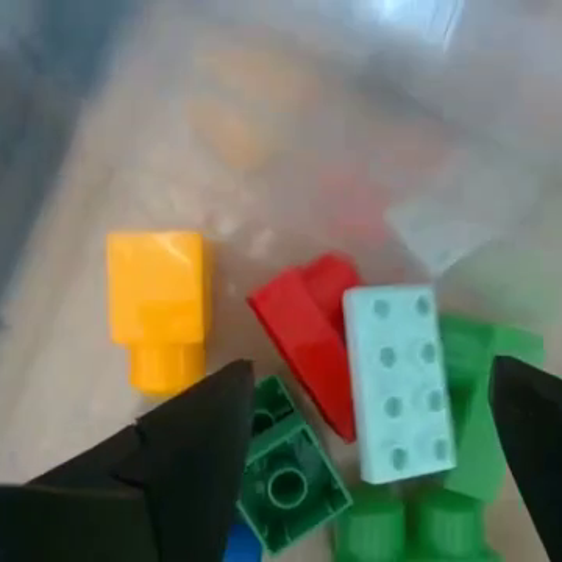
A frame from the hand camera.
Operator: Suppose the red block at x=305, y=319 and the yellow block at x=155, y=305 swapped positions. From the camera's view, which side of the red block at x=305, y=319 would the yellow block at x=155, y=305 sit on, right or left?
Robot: right
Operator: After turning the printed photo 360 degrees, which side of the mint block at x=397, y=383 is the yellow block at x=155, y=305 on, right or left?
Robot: left
